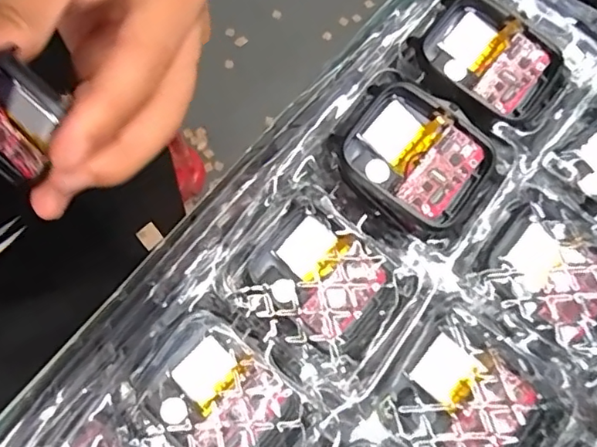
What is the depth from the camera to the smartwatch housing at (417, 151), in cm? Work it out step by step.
Edges: (351, 115), (475, 208)
Real size parallel to the image plane ~ 5.0 cm
Size in the image = sqrt((475 - 351)**2 + (208 - 115)**2) = 155 px
Focal length ~ 570 px
Depth = focal length * real size / size in the image = 570 * 5.0 / 155 = 18.4 cm
